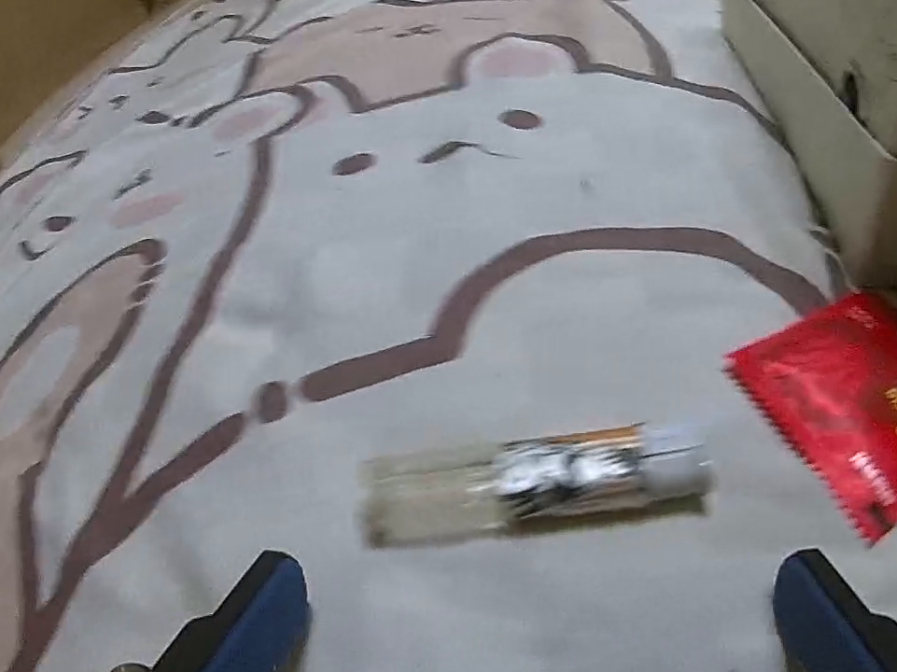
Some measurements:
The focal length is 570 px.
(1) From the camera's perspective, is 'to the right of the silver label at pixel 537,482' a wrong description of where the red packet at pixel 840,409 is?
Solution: no
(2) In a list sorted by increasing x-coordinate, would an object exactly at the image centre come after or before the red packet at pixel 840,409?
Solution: before
